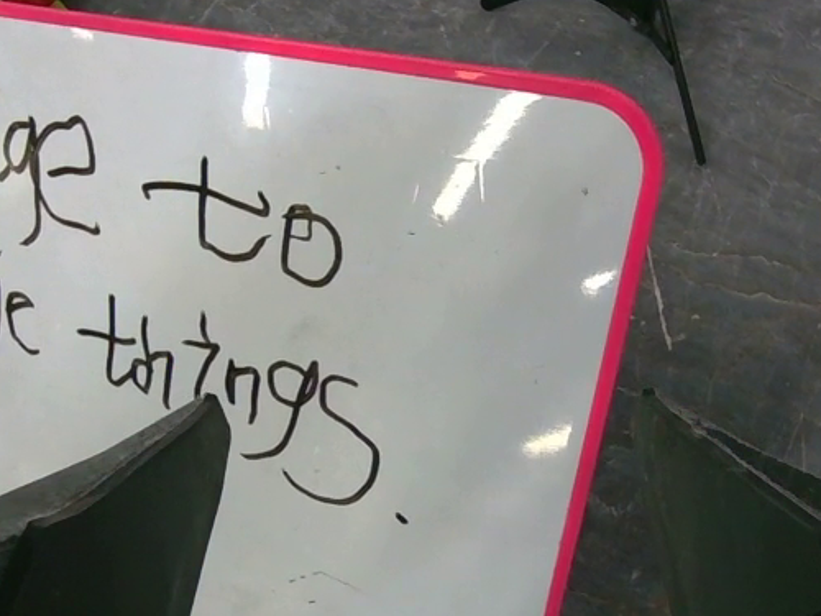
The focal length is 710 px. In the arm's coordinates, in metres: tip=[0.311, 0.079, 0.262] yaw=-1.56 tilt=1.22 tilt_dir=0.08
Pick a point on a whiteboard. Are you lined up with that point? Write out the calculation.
Whiteboard: at (138, 214)
Going straight down, the gripper lands at: (496, 484)
Gap right in the image ≈ -0.137 m
Gap up in the image ≈ 0.103 m
Image right, in the arm's axes = (cos(yaw), sin(yaw)) = (cos(-1.56), sin(-1.56)) = (0.011, -1.000)
Image up, in the arm's axes = (-sin(yaw), cos(yaw)) = (1.000, 0.011)
Move = gap right × image right + gap up × image up = -0.137 × (0.011, -1.000) + 0.103 × (1.000, 0.011) = (0.101, 0.138) m
New position = tip + move = (0.311, 0.079) + (0.101, 0.138) = (0.412, 0.217) m
Distance to move = √(0.101² + 0.138²) = 0.171 m
Lined up (within 0.02 m)? 0.171 ≥ 0.02, so no
